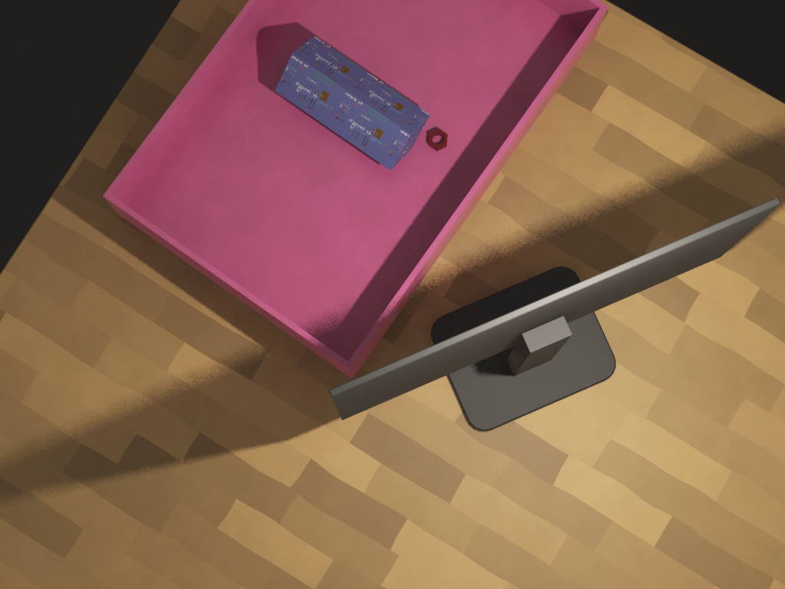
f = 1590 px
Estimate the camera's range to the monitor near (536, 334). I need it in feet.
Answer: It's about 6.3 feet away.
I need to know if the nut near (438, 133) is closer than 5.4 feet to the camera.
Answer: no
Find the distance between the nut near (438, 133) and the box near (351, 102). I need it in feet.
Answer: The distance is about 0.5 feet.
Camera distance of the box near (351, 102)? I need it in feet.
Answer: About 7.1 feet.
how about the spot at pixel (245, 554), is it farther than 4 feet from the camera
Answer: yes
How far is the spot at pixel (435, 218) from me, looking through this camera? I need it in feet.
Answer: That's 7.3 feet.
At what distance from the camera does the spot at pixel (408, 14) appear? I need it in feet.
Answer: The spot at pixel (408, 14) sits about 7.4 feet away.
